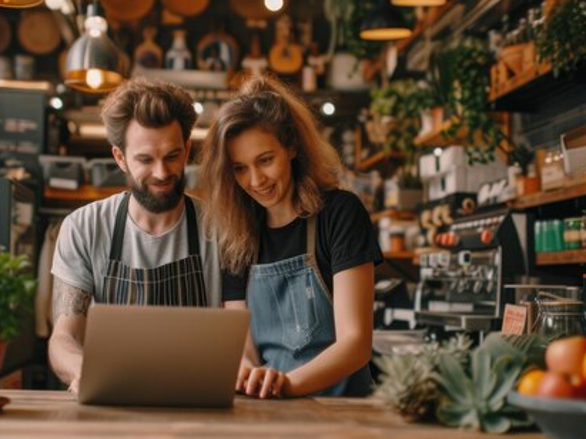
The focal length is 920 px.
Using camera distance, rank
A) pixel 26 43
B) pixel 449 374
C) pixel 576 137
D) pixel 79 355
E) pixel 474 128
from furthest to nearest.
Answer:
pixel 26 43 → pixel 474 128 → pixel 576 137 → pixel 79 355 → pixel 449 374

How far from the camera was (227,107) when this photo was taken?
8.27 feet

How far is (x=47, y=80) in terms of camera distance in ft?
28.8

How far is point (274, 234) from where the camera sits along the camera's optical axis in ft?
8.56

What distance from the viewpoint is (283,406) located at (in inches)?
77.1

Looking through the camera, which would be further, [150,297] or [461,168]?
[461,168]

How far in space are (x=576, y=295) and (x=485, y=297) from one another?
1.22 metres

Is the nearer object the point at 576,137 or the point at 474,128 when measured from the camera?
the point at 576,137

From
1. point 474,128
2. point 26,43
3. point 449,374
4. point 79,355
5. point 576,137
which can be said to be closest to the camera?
point 449,374

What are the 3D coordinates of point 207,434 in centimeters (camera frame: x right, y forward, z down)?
(-14, 153, 36)

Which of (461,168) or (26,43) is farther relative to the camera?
(26,43)

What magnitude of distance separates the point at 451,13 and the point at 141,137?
379 centimetres

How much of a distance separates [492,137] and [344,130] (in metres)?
4.03

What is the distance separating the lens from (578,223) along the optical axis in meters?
4.18

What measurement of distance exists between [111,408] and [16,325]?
255 mm

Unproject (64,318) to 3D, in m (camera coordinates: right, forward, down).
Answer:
(-0.63, 2.52, 0.27)

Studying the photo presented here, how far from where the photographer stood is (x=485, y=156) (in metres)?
5.71

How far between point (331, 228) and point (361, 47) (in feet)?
17.0

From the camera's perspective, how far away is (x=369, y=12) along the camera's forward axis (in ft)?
18.5

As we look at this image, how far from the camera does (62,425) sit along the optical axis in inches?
62.3

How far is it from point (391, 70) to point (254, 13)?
2513 mm

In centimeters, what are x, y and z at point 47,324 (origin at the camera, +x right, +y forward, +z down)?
(-177, 658, 76)

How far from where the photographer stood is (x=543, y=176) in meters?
4.56
